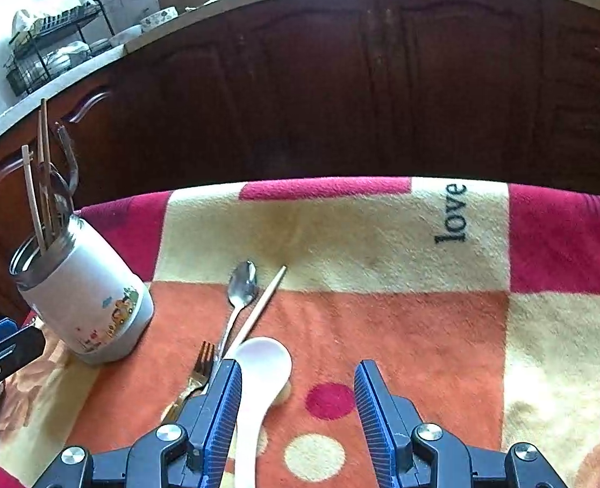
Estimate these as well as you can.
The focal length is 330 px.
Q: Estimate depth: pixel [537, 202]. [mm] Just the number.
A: 225
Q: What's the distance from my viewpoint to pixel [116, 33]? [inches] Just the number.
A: 44.9
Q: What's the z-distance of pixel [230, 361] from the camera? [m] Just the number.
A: 0.112
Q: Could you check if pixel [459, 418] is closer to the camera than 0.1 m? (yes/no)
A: No
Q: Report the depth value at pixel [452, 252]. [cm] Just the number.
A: 24.1
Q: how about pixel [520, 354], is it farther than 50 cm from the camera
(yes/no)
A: No
